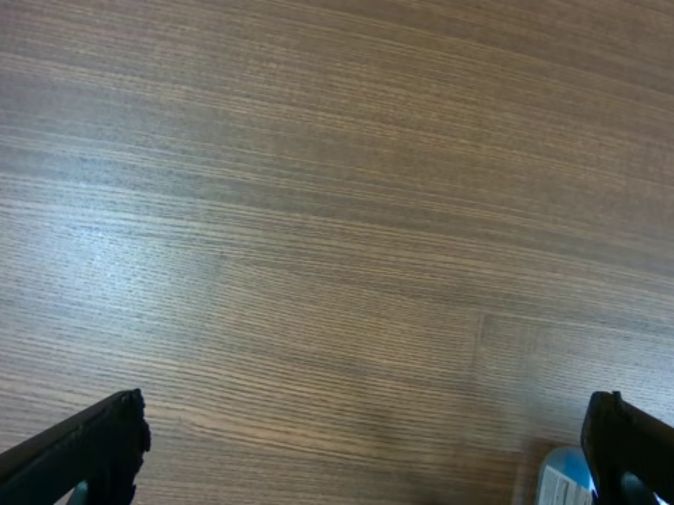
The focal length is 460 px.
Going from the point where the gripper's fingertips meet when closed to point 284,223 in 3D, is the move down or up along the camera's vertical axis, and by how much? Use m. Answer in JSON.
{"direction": "up", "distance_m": 0.051}

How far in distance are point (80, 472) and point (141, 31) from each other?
284 millimetres

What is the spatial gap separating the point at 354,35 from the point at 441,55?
6.0 cm

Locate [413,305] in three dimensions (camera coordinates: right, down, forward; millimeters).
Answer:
(48, 32, 279)

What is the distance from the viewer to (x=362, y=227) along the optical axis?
28.3 centimetres

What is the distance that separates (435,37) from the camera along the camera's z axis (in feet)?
1.01

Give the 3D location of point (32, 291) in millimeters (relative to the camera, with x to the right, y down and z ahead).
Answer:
(-167, 21, 262)

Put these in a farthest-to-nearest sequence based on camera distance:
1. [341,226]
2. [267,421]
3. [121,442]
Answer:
[341,226] → [267,421] → [121,442]

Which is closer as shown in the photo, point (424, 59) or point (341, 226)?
point (341, 226)

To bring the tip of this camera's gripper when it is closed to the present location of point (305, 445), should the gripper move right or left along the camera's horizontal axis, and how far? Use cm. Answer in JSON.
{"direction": "left", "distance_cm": 2.3}

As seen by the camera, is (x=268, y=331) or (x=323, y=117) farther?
(x=323, y=117)

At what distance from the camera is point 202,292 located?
27.0 cm

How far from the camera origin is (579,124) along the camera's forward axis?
0.31m

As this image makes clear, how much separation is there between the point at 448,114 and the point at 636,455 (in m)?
0.26

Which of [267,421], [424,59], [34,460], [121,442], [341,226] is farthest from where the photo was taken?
[424,59]

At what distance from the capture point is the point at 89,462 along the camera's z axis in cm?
8.0

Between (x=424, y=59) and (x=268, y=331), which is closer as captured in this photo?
(x=268, y=331)

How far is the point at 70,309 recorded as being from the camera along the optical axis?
0.26 metres

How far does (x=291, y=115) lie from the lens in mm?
290

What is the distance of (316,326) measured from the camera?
0.894 ft

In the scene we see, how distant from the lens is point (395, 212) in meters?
0.29

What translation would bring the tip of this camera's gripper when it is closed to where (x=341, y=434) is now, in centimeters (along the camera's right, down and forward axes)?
(-0.2, 7.2, 17.0)

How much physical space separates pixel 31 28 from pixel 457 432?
353 millimetres

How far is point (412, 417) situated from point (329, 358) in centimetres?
6.1

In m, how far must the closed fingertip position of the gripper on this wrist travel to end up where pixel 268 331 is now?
0.18

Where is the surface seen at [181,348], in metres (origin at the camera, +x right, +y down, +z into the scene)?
(-0.087, 0.054, 0.264)
